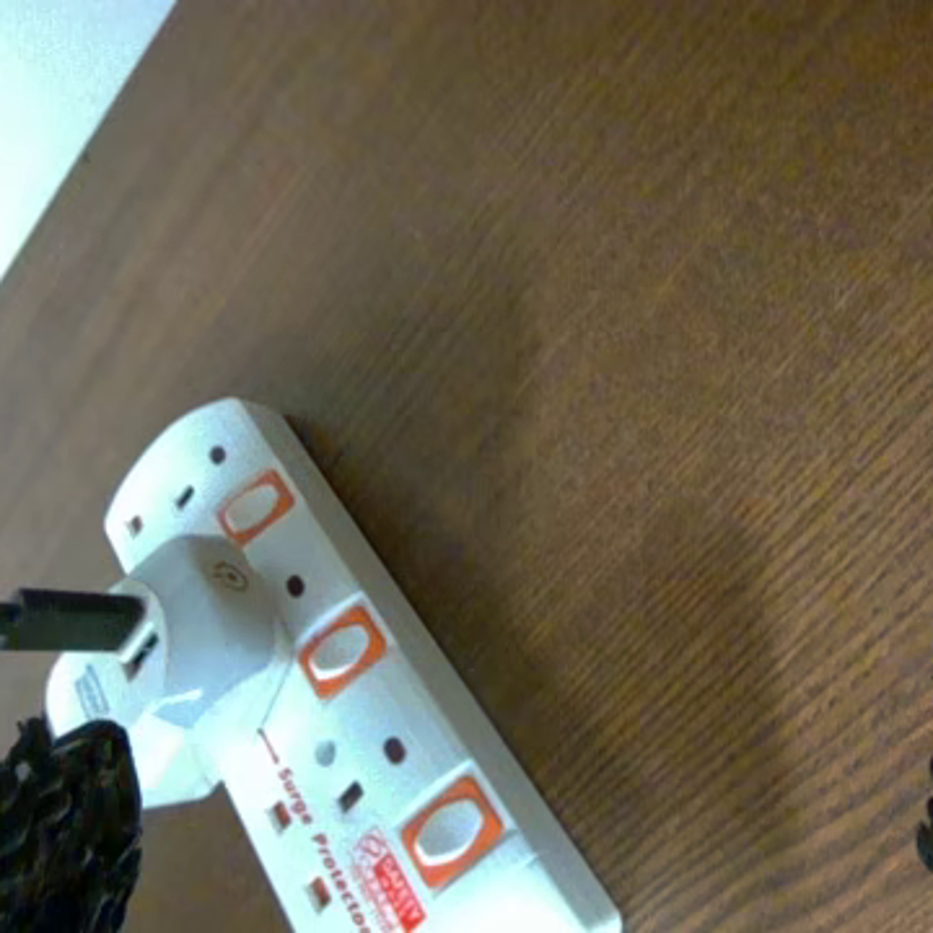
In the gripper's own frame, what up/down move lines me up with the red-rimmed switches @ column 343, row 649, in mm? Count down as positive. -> 64
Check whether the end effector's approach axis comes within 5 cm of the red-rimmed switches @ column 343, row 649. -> nope
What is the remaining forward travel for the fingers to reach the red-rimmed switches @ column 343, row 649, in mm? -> 107
